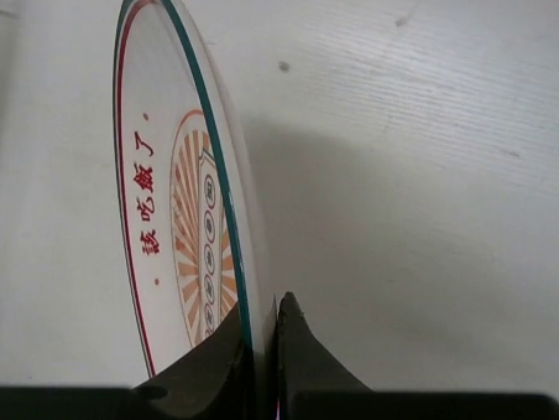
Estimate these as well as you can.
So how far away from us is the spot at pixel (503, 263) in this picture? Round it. approx. 27 cm
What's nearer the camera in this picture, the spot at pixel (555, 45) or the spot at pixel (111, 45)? the spot at pixel (555, 45)
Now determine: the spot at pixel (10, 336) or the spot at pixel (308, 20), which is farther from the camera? the spot at pixel (10, 336)
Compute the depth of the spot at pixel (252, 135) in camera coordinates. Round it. approx. 32 cm
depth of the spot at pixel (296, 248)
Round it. approx. 31 cm
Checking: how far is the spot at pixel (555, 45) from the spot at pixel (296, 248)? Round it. approx. 18 cm
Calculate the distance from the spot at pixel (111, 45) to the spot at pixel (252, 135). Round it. approx. 13 cm
